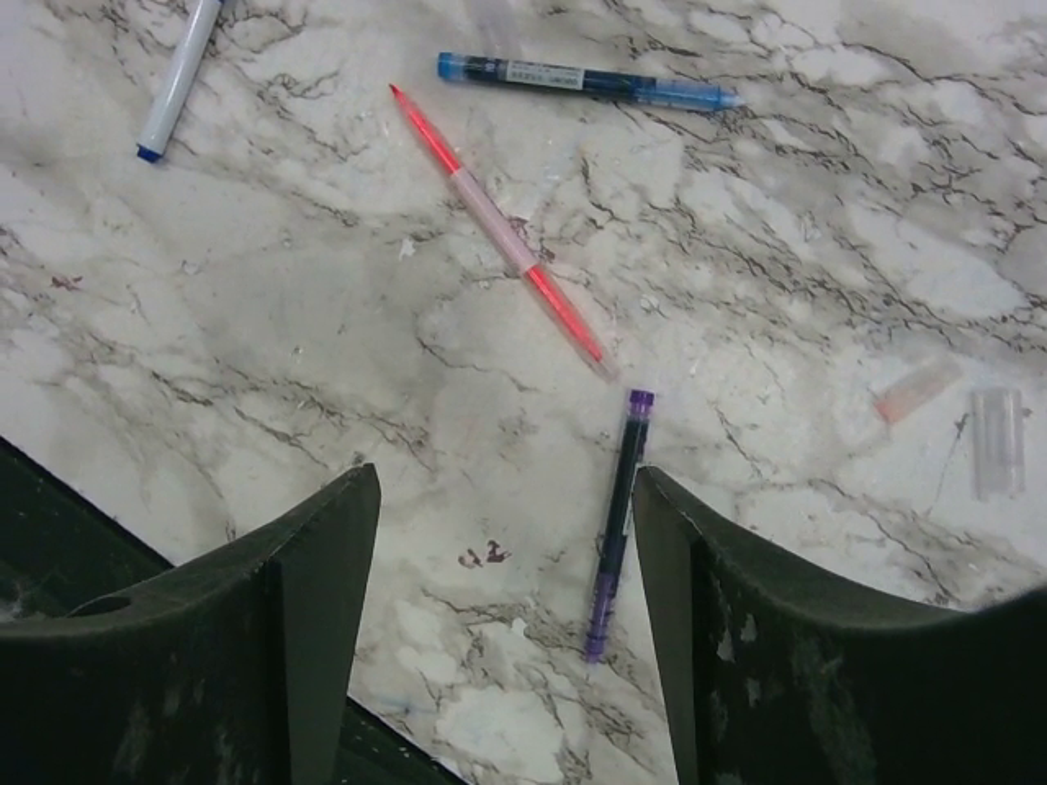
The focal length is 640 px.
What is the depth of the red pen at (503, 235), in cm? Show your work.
Actual span ~ 14.6 cm
Opposite edges: (391, 89), (612, 376)
Span in the image = sqrt((612 - 391)**2 + (376 - 89)**2) = 362 px
Depth = focal length * actual span / span in the image = 640 * 14.6 / 362 = 25.8 cm
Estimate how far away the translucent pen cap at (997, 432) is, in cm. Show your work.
Actual span ~ 4.3 cm
Opposite edges: (997, 388), (999, 494)
Span in the image = sqrt((999 - 997)**2 + (494 - 388)**2) = 106 px
Depth = focal length * actual span / span in the image = 640 * 4.3 / 106 = 26.0 cm
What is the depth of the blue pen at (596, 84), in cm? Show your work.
Actual span ~ 11.9 cm
Opposite edges: (439, 65), (743, 102)
Span in the image = sqrt((743 - 439)**2 + (102 - 65)**2) = 306 px
Depth = focal length * actual span / span in the image = 640 * 11.9 / 306 = 24.9 cm
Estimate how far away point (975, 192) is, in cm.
24.5
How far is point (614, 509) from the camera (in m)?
0.261
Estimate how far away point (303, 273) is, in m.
0.269
